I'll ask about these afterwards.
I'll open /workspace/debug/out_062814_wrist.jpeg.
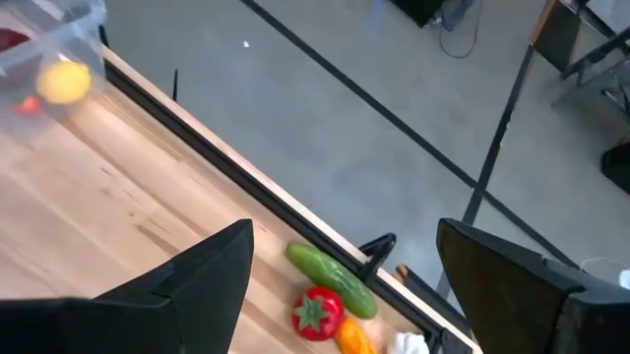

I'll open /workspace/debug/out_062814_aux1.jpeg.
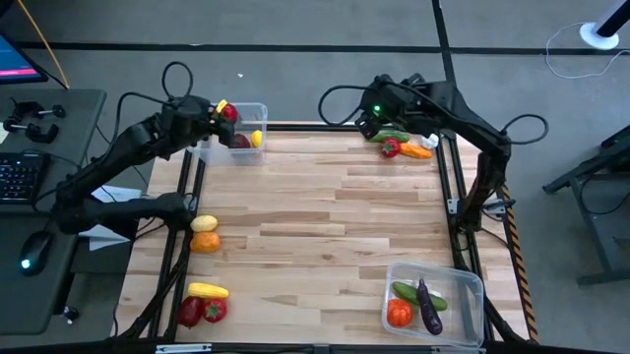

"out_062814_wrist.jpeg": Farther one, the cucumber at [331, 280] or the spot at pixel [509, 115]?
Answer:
spot at pixel [509, 115]
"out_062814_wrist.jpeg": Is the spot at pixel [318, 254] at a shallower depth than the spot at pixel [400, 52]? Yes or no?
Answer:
yes
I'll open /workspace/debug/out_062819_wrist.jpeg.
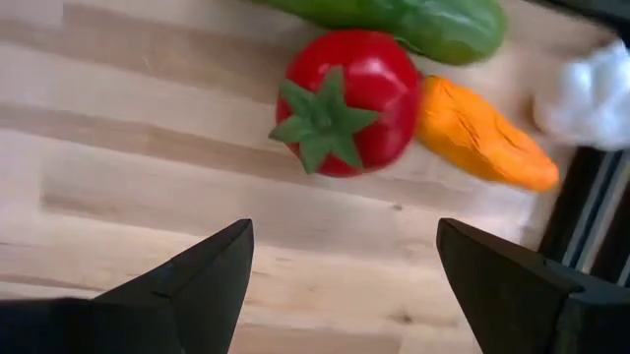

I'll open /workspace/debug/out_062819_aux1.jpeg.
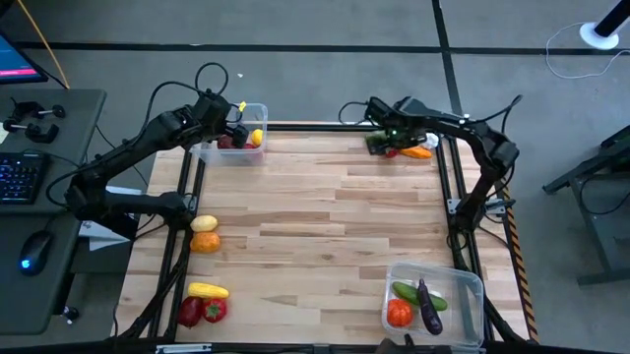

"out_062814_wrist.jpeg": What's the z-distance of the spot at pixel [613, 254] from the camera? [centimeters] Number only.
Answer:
219
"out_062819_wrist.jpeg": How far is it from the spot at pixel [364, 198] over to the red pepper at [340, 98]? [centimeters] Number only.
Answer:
10
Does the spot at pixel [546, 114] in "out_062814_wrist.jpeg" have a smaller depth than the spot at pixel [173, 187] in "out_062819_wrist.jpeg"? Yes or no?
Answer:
no
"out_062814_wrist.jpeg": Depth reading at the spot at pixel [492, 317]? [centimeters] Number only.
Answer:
8
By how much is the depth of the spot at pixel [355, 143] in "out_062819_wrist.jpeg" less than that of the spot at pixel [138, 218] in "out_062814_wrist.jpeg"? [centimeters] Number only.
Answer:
30
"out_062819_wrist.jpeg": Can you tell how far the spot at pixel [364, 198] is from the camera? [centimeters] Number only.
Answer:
21
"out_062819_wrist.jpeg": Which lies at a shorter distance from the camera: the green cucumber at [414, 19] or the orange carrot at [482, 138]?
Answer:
green cucumber
